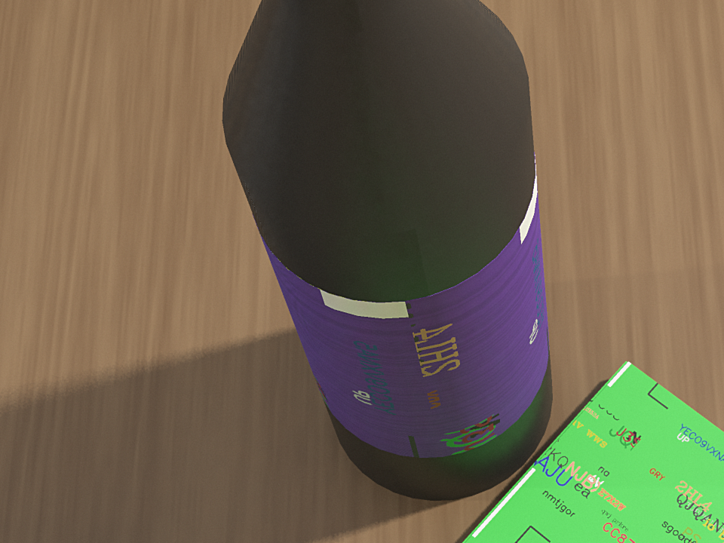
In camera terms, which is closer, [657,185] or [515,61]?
[515,61]

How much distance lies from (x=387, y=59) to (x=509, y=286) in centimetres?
10.3

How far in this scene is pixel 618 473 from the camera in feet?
1.824

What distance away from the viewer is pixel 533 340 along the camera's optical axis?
50.9 centimetres

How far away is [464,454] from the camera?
53.8cm

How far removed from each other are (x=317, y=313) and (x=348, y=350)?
18 mm

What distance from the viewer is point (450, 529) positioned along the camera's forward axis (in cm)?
56.7

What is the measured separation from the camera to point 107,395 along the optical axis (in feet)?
1.986

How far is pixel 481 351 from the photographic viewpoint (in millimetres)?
480

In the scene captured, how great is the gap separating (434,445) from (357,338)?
7.7 centimetres

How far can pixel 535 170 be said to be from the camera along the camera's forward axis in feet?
1.472

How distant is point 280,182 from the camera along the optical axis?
0.408 metres

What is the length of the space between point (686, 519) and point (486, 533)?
63mm

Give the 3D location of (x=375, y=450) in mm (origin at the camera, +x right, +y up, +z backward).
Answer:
(4, -56, -544)

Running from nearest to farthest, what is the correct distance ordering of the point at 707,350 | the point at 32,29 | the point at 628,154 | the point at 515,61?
the point at 515,61 → the point at 707,350 → the point at 628,154 → the point at 32,29

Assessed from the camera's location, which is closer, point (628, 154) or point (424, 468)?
point (424, 468)

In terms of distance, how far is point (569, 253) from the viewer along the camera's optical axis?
607 mm

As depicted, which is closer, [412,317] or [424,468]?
[412,317]

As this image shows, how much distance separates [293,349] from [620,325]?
113 mm

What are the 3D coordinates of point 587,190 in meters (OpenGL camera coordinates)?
(0.081, 0.029, -0.618)

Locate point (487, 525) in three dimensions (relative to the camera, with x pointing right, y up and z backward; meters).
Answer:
(0.040, -0.081, -0.554)

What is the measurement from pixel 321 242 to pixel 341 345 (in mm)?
63

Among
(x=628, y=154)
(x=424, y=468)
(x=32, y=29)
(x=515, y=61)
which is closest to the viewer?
(x=515, y=61)
